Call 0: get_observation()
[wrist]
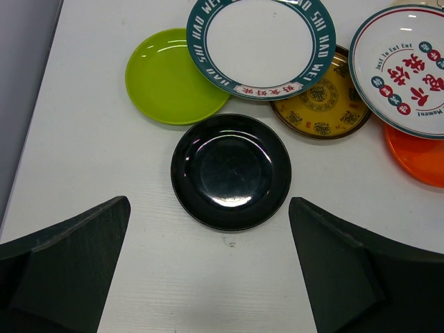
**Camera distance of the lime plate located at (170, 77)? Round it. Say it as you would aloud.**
Thirty-eight centimetres.

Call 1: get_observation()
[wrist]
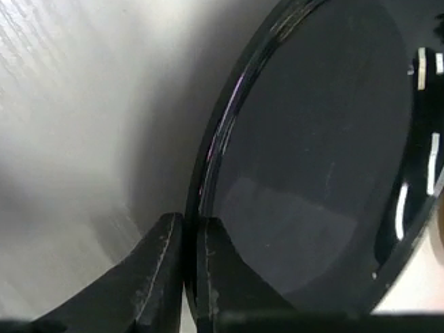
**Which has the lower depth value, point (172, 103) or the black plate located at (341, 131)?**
Point (172, 103).

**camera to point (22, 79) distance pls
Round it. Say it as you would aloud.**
Twelve centimetres.

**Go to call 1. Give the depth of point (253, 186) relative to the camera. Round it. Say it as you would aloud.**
Seventeen centimetres.

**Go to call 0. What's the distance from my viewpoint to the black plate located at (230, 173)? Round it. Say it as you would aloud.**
Thirty-five centimetres.

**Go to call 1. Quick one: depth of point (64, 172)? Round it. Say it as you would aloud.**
Fourteen centimetres.

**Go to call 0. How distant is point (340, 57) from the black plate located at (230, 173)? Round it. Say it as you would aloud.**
Twenty-three centimetres.

